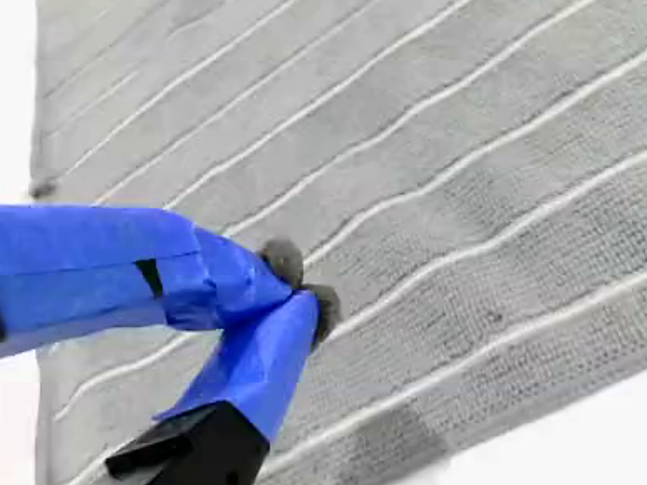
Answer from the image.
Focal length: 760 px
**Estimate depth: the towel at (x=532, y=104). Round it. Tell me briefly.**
The towel at (x=532, y=104) lies at roughly 18 cm from the camera.

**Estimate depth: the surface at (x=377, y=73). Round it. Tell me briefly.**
The surface at (x=377, y=73) lies at roughly 21 cm from the camera.

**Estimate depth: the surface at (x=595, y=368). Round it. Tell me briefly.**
The surface at (x=595, y=368) lies at roughly 16 cm from the camera.

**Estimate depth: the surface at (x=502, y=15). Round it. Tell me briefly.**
The surface at (x=502, y=15) lies at roughly 19 cm from the camera.

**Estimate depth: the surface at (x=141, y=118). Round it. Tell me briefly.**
The surface at (x=141, y=118) lies at roughly 27 cm from the camera.

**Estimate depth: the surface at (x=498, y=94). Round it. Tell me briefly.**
The surface at (x=498, y=94) lies at roughly 19 cm from the camera.

